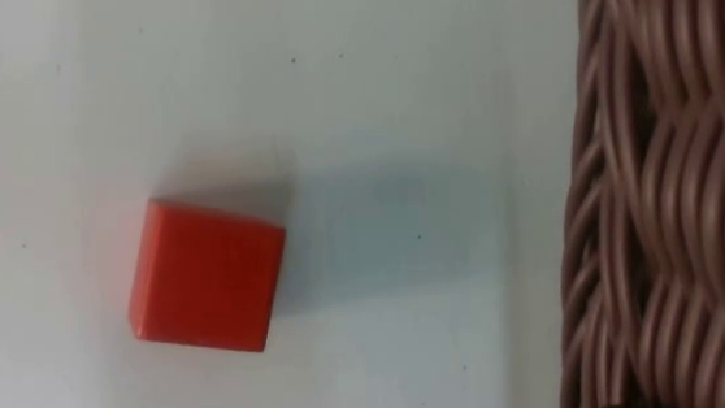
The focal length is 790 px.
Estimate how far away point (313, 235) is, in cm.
21.2
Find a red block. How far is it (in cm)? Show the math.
Position in the image: (208, 264)
Edges: (138, 267), (274, 292)
Size in pixels = sqrt((274 - 138)^2 + (292 - 267)^2) = 138 px
Actual size ≈ 3.1 cm
Distance from the camera = focal length * actual size / size in pixels = 790 * 3.1 / 138 = 17.7 cm
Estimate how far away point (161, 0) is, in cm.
19.2
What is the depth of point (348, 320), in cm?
21.8
